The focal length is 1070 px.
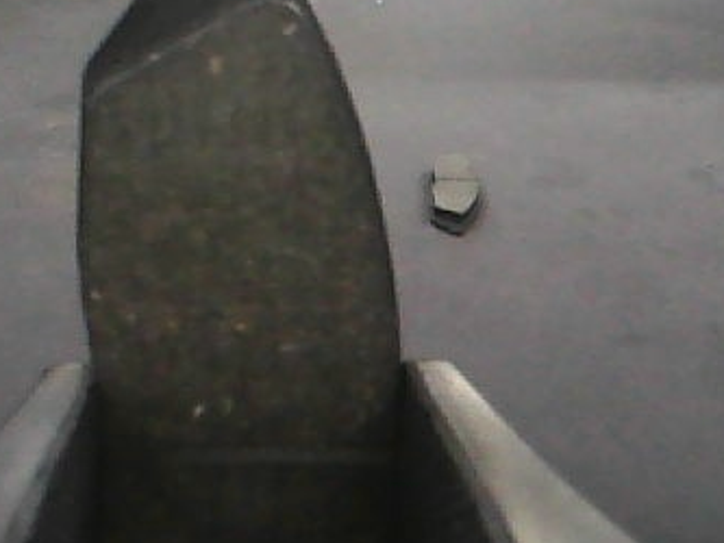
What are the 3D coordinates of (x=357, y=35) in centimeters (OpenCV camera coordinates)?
(-0.4, -25.9, 116.6)

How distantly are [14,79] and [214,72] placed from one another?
0.99 meters

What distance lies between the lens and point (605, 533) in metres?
0.09

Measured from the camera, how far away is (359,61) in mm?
1089

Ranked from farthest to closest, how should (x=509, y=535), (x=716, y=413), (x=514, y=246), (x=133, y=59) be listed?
(x=514, y=246), (x=716, y=413), (x=133, y=59), (x=509, y=535)

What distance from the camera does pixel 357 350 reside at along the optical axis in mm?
123

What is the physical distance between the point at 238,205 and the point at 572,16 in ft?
3.86

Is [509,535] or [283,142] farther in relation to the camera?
[283,142]

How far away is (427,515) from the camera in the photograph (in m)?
0.11

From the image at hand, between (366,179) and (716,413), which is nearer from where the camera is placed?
(366,179)

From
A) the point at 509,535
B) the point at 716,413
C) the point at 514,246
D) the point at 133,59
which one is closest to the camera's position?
the point at 509,535

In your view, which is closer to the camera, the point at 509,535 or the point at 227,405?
the point at 509,535

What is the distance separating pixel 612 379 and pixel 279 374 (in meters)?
0.54

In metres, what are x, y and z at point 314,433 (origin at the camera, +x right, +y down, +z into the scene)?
(-0.006, 0.018, 0.123)

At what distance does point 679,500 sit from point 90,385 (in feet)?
1.59

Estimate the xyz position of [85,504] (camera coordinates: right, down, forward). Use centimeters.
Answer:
(-2.9, 2.5, 11.3)

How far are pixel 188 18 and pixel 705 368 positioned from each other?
0.58m

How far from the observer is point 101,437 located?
12.0cm

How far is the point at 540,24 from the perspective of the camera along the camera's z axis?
1.20m

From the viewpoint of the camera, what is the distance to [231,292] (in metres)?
0.12

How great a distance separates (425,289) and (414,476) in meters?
0.59

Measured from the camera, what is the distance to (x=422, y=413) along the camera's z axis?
119 millimetres

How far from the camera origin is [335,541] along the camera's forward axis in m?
0.12
